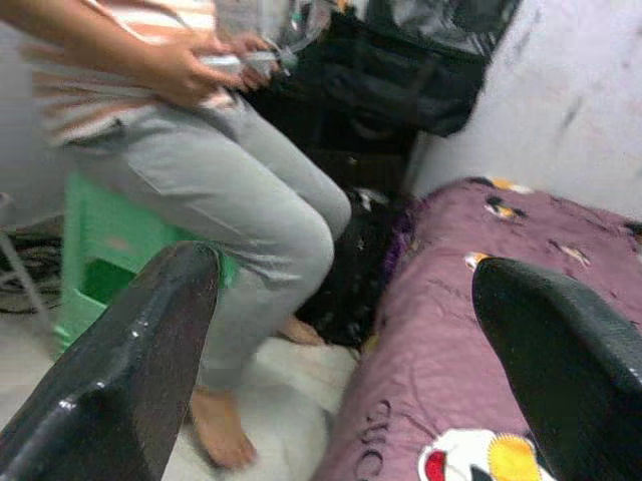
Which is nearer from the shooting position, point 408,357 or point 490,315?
point 490,315

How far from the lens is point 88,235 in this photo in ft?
2.59

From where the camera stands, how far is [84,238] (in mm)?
792

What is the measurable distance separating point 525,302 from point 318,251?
1.979ft

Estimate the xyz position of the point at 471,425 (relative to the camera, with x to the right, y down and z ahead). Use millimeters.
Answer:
(194, 243, 536)

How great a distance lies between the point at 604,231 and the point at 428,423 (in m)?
1.10

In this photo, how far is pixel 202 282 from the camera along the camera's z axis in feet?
0.29

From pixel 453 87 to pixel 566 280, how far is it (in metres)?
1.05

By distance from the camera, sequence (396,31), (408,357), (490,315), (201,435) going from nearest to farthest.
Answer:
(490,315)
(408,357)
(201,435)
(396,31)

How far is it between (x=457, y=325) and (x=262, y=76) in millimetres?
601

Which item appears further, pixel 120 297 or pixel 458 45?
pixel 458 45

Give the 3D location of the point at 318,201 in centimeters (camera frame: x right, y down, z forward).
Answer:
(-1.2, -8.0, 85.1)

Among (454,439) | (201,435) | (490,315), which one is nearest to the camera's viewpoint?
(490,315)

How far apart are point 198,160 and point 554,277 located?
2.009 feet

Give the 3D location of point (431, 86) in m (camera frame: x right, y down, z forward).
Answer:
(0.269, -0.385, 1.018)

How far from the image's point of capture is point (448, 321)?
740 mm

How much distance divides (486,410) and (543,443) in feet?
1.83

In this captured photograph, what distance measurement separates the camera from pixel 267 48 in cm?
79.8

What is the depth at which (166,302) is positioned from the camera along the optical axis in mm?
70

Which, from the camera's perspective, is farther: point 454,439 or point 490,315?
point 454,439

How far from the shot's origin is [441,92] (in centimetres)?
102.0

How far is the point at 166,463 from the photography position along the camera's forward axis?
7.6cm

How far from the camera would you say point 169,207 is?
2.109 feet
